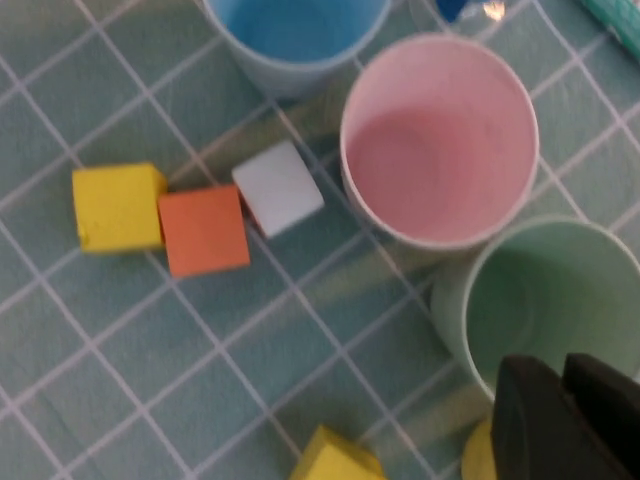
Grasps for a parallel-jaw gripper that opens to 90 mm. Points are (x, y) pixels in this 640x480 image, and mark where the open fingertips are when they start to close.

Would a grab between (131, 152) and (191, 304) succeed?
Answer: Yes

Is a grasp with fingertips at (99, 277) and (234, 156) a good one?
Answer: No

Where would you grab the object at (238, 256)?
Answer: [[167, 154], [176, 300]]

